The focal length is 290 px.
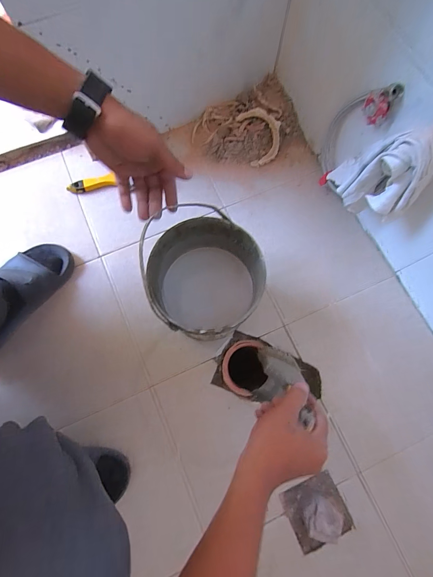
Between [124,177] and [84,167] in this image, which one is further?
[84,167]

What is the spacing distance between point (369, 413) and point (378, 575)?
265 millimetres

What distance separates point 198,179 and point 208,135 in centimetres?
13.6

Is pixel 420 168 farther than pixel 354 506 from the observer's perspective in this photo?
No

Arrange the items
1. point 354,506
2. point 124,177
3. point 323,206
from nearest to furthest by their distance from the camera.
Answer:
point 124,177 → point 354,506 → point 323,206

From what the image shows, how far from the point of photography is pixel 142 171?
380 mm

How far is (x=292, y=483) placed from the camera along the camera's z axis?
53.0 cm

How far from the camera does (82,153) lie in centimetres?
71.0

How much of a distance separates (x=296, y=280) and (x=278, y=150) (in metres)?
0.332

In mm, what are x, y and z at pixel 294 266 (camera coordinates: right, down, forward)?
(173, -47, 630)

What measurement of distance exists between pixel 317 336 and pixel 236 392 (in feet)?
0.669

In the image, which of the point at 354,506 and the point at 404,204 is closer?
the point at 404,204

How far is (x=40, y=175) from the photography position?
707 millimetres

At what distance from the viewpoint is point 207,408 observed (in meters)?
0.560

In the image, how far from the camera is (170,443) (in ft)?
1.779

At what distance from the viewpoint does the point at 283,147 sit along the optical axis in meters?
0.707

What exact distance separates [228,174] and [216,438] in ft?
1.922

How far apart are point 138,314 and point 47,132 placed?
20.28 inches

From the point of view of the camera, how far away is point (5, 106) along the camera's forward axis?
0.656 m

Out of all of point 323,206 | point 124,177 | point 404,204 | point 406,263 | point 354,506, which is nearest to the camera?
point 124,177

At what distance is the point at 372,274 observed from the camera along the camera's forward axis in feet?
2.093

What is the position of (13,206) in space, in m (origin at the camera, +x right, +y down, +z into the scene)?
(-0.482, -0.195, 0.681)

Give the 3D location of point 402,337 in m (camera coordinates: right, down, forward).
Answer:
(0.395, 0.104, 0.606)
